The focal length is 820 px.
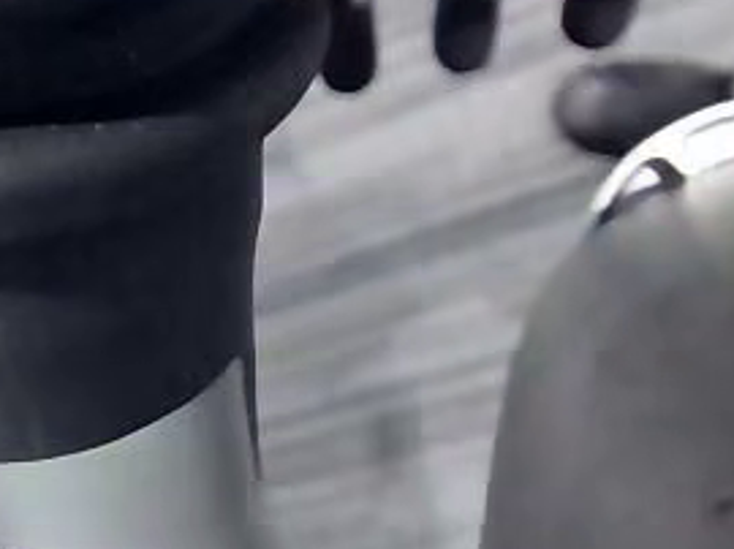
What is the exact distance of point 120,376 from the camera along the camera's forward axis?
0.069 meters

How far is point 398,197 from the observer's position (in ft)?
1.939

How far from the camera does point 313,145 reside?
609 mm

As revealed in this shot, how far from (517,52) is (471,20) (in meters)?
0.378

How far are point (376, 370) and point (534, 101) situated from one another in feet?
0.753

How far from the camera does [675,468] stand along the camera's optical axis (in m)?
0.102

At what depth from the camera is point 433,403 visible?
23.93 inches

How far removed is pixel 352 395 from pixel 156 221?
57.8cm

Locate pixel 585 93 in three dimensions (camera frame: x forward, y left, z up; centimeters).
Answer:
(51.7, -14.3, 11.7)

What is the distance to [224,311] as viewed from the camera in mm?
74

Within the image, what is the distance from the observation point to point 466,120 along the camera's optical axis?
563 millimetres

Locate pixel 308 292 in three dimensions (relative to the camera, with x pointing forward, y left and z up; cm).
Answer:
(63.2, 4.4, -1.3)

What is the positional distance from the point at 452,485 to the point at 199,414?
1.833 ft

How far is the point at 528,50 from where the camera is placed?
21.20 inches

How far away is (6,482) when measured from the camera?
7.0 centimetres

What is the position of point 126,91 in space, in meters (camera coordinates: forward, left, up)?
(0.056, 0.017, 0.013)

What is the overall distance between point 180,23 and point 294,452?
0.626m

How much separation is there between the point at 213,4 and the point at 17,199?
0.061 feet
